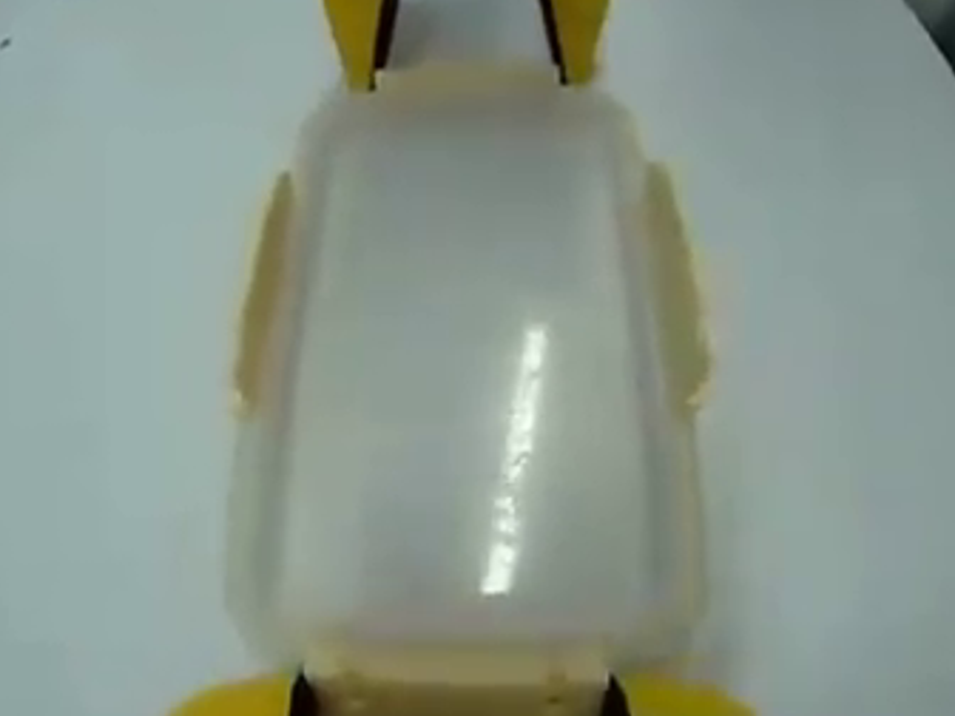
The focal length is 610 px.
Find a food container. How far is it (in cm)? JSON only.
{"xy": [470, 365], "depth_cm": 15.6}
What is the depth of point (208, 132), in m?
0.201
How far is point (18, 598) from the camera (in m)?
0.137
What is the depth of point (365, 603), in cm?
13.4
